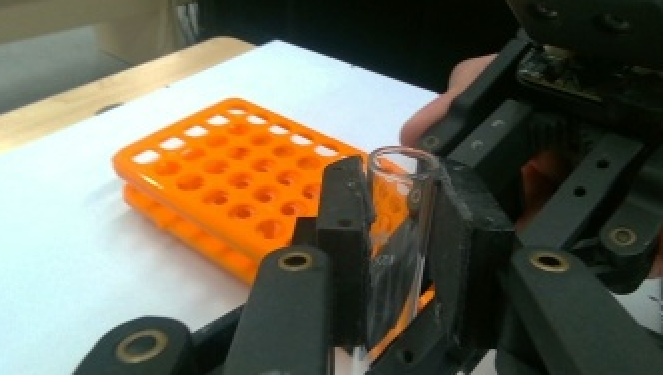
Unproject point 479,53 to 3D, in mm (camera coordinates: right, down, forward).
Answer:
(368, -333, 1061)

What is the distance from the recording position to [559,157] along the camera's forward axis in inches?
5.69

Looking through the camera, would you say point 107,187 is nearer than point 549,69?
No

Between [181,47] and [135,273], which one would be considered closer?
[135,273]

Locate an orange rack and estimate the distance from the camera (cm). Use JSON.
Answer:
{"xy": [215, 183], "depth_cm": 28.6}

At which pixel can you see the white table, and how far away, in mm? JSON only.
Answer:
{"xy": [35, 279], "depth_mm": 276}

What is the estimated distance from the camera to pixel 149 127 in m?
0.419

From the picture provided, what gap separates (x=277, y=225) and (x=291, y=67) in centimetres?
33.3

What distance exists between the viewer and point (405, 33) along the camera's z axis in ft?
3.806

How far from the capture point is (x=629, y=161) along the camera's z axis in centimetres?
10.4

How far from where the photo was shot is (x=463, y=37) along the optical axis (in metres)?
1.070

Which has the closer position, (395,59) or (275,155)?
(275,155)

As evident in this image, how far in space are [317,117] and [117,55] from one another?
6.380ft

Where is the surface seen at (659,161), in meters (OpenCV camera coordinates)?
(0.078, -0.006, 0.099)

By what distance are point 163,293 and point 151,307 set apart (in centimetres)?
1.1

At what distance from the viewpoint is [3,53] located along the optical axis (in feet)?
6.623

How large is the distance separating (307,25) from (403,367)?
1.369 meters

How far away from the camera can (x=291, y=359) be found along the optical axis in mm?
54

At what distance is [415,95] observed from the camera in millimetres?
513

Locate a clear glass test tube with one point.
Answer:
[397,239]
